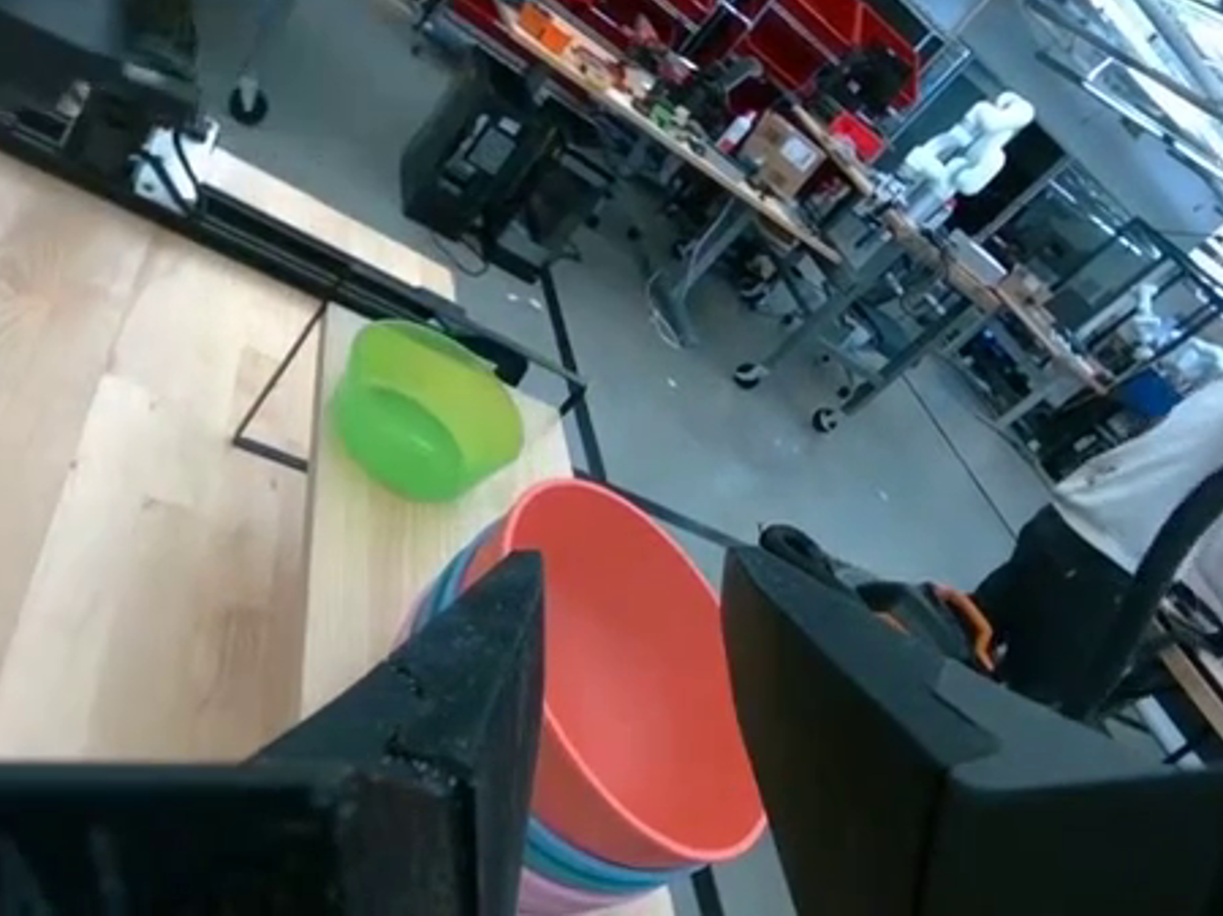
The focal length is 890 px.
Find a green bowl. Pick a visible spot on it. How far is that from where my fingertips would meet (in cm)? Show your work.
Where the fingertips would meet: at (624, 587), depth ≈ 10.9 cm
Green bowl: at (422, 411), depth ≈ 51.6 cm
Forward = object depth - fingertip depth = 51.6 - 10.9 = 40.7 cm
Right of the fingertips ≈ -7.8 cm
Down from the fingertips ≈ -3.3 cm
Straight-line distance = √(forward² + right² + down²) = √(40.7² + (-7.8)² + (-3.3)²) = 41.6 cm
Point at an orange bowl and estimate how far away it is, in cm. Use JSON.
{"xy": [615, 634], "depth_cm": 36.4}
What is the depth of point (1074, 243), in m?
5.121
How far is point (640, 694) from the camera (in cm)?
36.2
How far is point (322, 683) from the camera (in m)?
0.384
